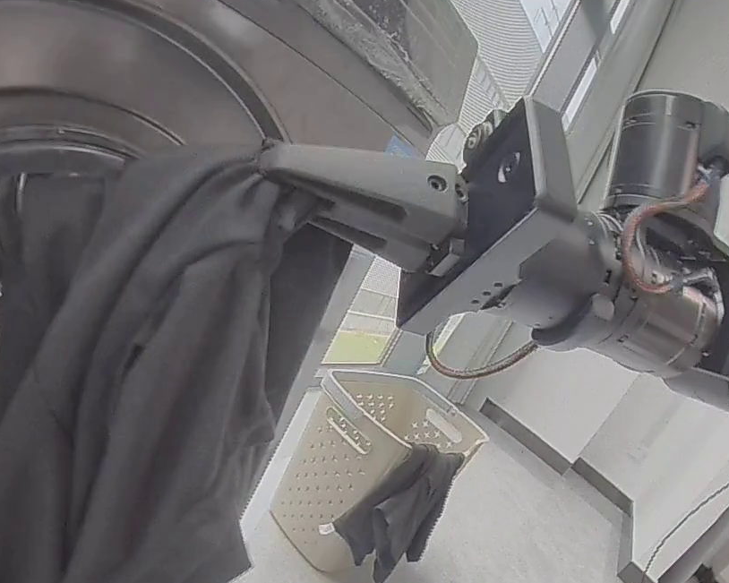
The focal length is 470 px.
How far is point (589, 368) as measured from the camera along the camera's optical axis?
220.5 cm

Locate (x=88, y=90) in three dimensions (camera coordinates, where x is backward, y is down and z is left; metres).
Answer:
(-0.209, -0.108, 0.129)

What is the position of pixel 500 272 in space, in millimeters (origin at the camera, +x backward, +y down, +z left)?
(-170, -8, -48)

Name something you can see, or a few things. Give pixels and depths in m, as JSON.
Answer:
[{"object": "cream laundry basket", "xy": [365, 447], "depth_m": 0.778}]

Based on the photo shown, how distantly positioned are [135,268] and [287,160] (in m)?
0.063

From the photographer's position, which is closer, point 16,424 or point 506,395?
point 16,424

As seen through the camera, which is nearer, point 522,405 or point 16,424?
point 16,424

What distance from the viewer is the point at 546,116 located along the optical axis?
16.0 cm

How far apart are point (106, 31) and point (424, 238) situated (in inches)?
7.05

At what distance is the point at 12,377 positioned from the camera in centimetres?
14.7

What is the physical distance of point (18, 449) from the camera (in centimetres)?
13.1

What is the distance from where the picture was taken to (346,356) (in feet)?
6.604

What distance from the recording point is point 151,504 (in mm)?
140

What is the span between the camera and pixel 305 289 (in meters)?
0.198

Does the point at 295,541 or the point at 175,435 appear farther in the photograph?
the point at 295,541

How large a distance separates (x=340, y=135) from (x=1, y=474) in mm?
309

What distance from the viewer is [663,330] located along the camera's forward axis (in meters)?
0.199

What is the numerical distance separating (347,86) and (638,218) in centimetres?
21.8
